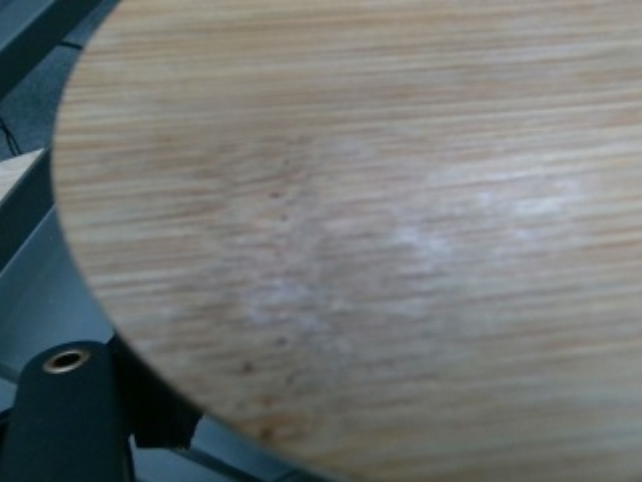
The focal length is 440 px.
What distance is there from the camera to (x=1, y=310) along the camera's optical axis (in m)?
0.153

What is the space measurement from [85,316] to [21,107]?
1439mm

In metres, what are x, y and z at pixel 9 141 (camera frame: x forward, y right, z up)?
(1.215, -0.865, 0.276)

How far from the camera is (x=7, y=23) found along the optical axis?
14.3cm

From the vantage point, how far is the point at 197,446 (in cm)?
13.4

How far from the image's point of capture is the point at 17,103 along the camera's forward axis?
128.6 centimetres

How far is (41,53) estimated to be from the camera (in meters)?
0.149

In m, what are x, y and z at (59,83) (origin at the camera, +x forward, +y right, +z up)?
(1.328, -0.795, 0.479)

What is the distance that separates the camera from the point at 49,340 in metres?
0.149

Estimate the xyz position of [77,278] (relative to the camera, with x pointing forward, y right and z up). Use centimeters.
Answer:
(15.9, -8.9, -1.4)

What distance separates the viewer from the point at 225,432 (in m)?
0.136

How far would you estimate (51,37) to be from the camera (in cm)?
15.0

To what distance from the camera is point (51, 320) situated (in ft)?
0.498
